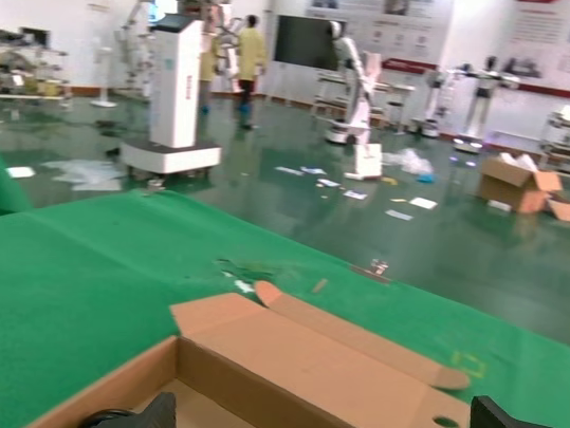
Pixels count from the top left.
Please tell me the depth of point (188,333) as seen from the camera.
(A) 2.4ft
(B) 1.4ft
Answer: (B) 1.4ft
distance camera the holed box seen at (307,373)
(A) 2.2ft
(B) 1.3ft
Answer: (B) 1.3ft
Point (66,267) closer than point (123,175)?
(A) Yes
(B) No
Answer: (A) Yes
I need to know: is point (36,174) nearer the camera than point (84,43) is?
(A) Yes
(B) No
Answer: (A) Yes
